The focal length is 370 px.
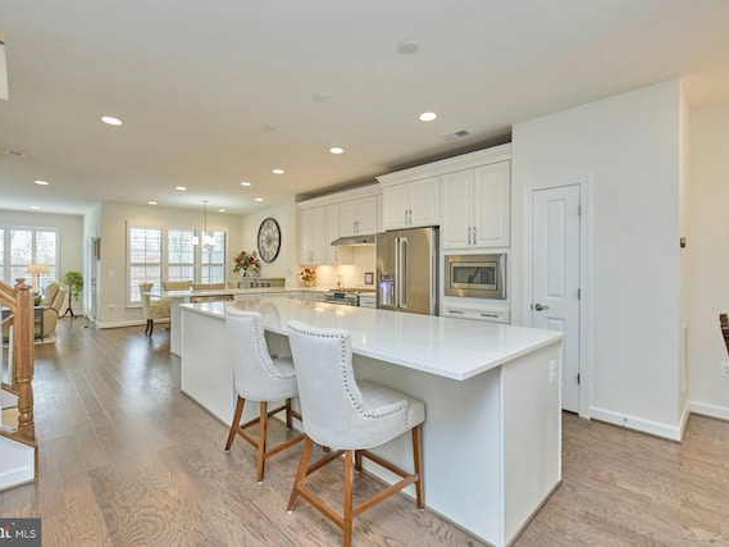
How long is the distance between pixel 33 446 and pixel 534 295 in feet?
12.4

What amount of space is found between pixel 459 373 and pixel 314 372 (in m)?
0.65

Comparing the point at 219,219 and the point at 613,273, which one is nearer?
the point at 613,273

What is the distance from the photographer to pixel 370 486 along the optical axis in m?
2.10

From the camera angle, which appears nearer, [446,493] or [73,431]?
[446,493]

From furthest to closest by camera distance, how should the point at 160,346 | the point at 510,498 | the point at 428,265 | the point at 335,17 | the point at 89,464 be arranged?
the point at 160,346
the point at 428,265
the point at 89,464
the point at 335,17
the point at 510,498

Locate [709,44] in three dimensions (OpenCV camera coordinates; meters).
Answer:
(2.08, -1.39, 2.22)

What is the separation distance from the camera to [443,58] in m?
2.35

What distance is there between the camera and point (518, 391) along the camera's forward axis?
1.68m

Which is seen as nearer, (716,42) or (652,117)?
(716,42)

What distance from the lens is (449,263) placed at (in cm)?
410

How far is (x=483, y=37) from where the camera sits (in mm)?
2144

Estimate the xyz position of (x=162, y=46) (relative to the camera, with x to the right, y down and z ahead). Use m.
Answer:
(-1.22, -1.37, 2.19)

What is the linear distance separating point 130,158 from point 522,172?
4512mm

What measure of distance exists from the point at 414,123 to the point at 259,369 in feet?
8.53

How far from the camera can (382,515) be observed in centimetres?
184

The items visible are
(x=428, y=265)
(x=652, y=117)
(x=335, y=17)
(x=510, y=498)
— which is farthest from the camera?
(x=428, y=265)

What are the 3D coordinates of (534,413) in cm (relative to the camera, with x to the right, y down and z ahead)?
(85, 69, 182)

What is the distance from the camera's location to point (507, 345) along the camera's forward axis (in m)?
1.73

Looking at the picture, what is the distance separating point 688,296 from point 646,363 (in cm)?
84

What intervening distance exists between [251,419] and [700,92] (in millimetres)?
4281

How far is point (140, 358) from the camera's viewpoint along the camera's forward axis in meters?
5.03

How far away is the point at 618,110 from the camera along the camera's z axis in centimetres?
287
